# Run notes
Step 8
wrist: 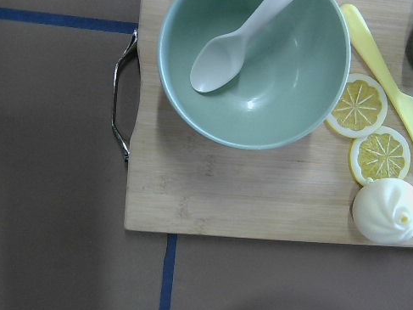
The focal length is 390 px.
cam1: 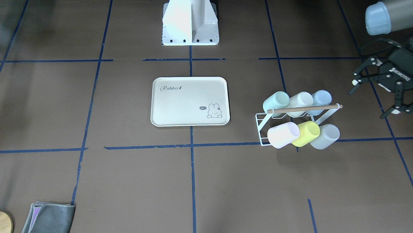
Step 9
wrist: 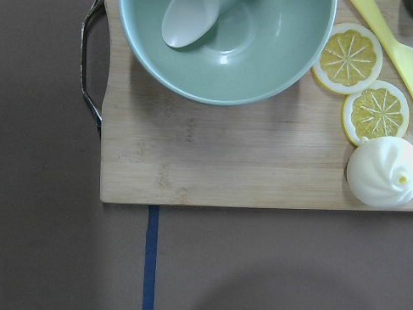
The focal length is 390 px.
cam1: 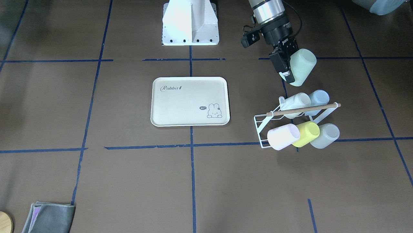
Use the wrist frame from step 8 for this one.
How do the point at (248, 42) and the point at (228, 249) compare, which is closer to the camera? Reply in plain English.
In the depth comparison of the point at (248, 42) and the point at (228, 249), the closer one is the point at (248, 42).
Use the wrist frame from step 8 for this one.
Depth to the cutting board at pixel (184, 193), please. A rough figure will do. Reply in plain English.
The scene depth at the cutting board at pixel (184, 193) is 35 cm.
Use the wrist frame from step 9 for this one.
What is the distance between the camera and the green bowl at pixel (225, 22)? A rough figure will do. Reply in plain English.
The depth of the green bowl at pixel (225, 22) is 30 cm.
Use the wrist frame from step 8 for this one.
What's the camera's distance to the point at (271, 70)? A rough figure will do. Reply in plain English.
The distance from the camera to the point at (271, 70) is 33 cm.
